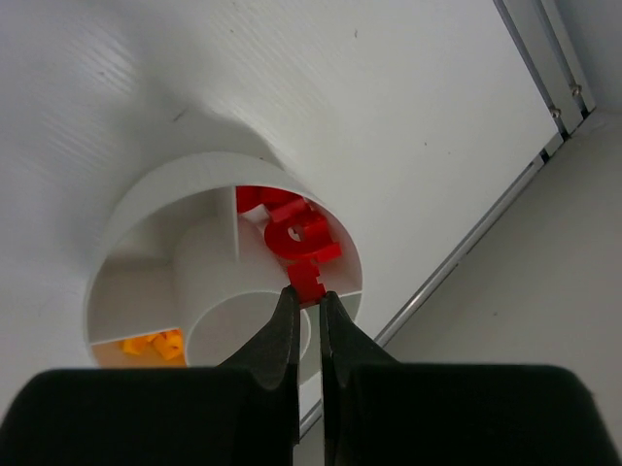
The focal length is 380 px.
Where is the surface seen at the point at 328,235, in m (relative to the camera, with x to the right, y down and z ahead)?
(0.006, -0.001, 0.240)

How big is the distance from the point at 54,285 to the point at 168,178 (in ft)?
0.42

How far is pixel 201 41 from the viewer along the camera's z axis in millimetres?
225

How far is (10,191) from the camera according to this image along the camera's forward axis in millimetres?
222

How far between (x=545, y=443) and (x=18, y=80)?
26.7 cm

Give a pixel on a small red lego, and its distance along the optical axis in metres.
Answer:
[309,279], 0.139 metres

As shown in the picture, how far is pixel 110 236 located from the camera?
0.585 ft

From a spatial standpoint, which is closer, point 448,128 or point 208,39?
point 208,39

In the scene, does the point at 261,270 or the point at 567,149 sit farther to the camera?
the point at 567,149

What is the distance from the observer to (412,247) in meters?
0.36

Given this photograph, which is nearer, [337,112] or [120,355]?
[120,355]

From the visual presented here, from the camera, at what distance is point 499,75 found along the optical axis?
0.31 m

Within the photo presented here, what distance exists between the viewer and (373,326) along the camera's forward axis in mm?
383

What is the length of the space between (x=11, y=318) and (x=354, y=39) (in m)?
0.30

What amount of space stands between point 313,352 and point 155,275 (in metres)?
0.18

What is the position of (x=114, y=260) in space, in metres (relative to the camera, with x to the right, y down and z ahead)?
(-0.126, 0.014, 0.235)

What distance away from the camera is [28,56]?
20.0 centimetres

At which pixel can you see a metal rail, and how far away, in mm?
(466, 248), 401 mm

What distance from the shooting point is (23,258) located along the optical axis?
0.24 m
